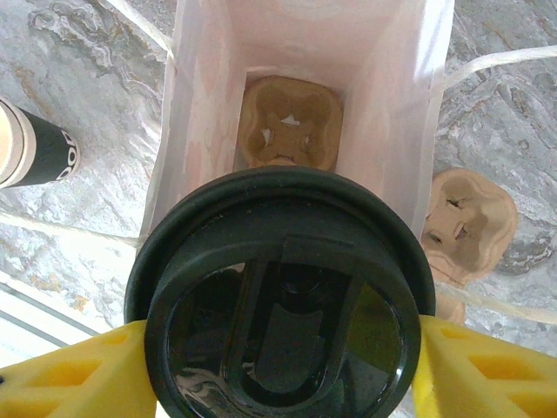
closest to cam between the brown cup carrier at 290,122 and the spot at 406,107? The spot at 406,107.
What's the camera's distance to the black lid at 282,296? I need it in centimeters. 8.0 centimeters.
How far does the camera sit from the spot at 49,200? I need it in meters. 0.390 meters.
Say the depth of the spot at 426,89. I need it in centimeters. 14.9 centimeters.
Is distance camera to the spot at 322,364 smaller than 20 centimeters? Yes.
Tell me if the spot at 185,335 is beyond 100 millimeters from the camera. No.
